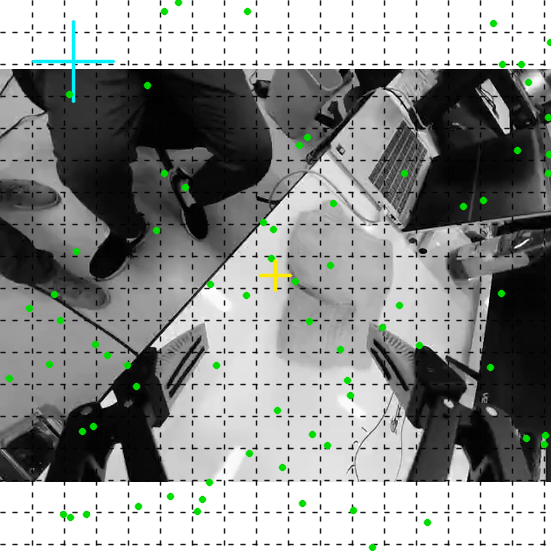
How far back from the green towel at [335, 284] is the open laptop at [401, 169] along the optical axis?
Looks like 18 centimeters.

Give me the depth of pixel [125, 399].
It's roughly 10 centimeters from the lens.

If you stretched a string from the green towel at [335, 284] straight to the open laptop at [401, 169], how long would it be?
Around 37 centimeters, point to point.

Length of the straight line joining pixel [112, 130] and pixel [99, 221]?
approx 61 centimeters

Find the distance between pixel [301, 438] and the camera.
Close to 25 centimeters.

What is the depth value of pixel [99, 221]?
Pixel [99, 221] sits about 84 centimeters away.

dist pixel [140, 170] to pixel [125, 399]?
I'd say 118 centimeters.

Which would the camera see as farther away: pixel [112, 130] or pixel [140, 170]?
Farther: pixel [140, 170]

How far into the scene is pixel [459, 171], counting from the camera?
Pixel [459, 171] sits about 45 centimeters away.

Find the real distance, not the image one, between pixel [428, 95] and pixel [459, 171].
I get 25 centimeters.

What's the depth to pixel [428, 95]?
Roughly 52 centimeters from the viewpoint.

